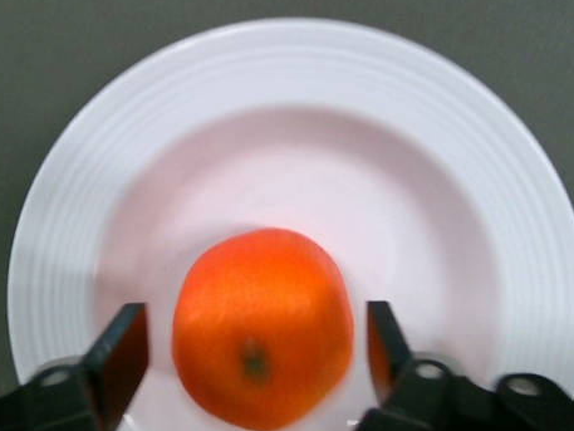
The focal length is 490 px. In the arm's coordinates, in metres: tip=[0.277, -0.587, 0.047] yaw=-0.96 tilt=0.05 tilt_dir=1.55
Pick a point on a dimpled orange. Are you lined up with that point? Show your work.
Dimpled orange: at (263, 327)
Where the gripper would land: (258, 342)
Offset right in the image ≈ 0.004 m
Offset up in the image ≈ 0.012 m
Image right, in the arm's axes = (cos(yaw), sin(yaw)) = (cos(-0.96), sin(-0.96)) = (0.574, -0.819)
Image up, in the arm's axes = (-sin(yaw), cos(yaw)) = (0.819, 0.574)
Move = offset right × image right + offset up × image up = 0.004 × (0.574, -0.819) + 0.012 × (0.819, 0.574) = (0.012, 0.004) m
New position = tip + move = (0.277, -0.587) + (0.012, 0.004) = (0.289, -0.583) m
Length of the move = √(0.012² + 0.004²) = 0.013 m
Lined up (within 0.02 m)? 0.013 < 0.02, so yes
